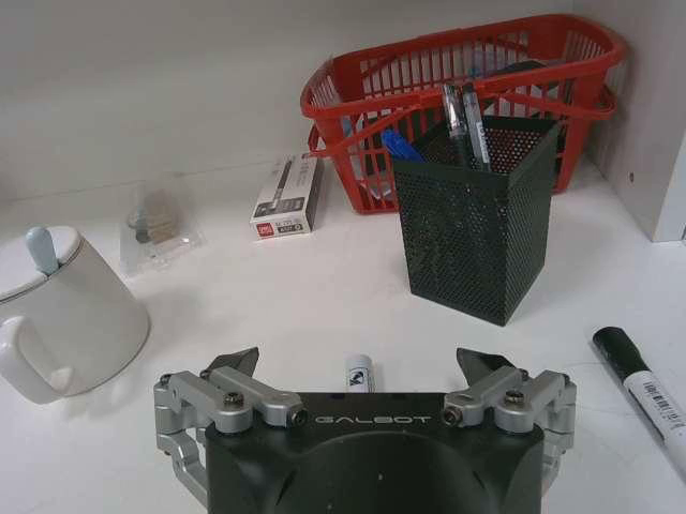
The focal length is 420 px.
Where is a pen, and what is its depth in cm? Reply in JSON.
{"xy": [358, 374], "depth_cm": 24.8}
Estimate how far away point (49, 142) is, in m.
0.591
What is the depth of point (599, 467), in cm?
19.5
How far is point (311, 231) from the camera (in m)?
0.405
